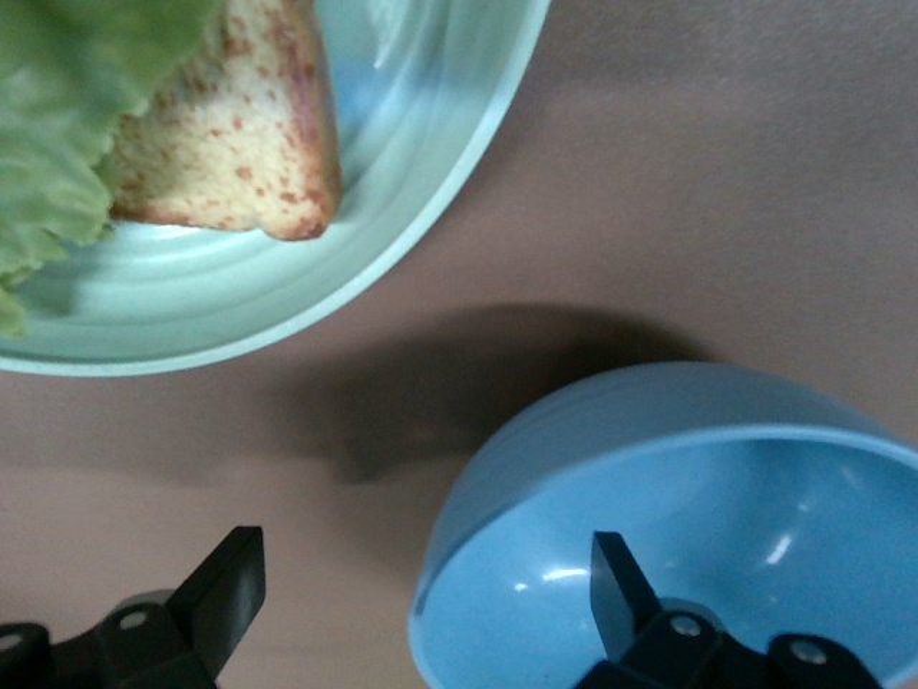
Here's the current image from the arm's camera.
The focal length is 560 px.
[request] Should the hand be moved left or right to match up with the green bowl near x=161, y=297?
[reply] Left
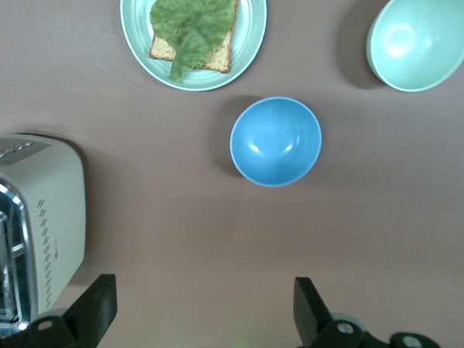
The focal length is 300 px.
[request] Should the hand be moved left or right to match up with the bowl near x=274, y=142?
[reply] Right
